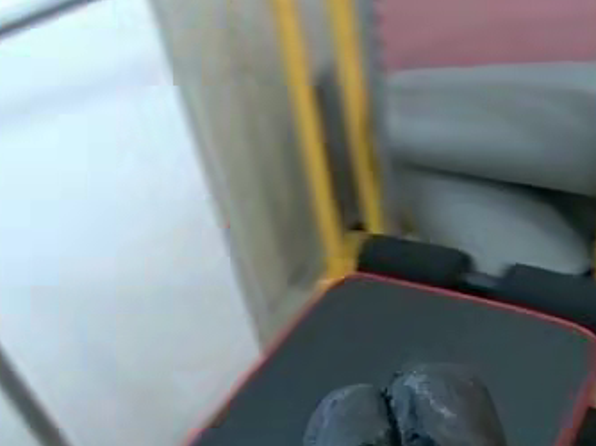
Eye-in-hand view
In camera coordinates, the spot at column 243, row 411 has a depth of 23.7 inches.
The distance from the camera to the spot at column 170, row 182 is 39.1 inches.
The distance between the lens and the spot at column 154, row 102 is 37.6 inches.
Along the camera's viewing axis, the spot at column 373, row 370 is 23.8 inches out.
The depth of the spot at column 372, row 395 is 3.6 inches.
In camera coordinates, the spot at column 173, row 33 has a depth of 38.5 inches.
Relative to the camera, the spot at column 409, row 380 sits at a depth of 3.5 inches.
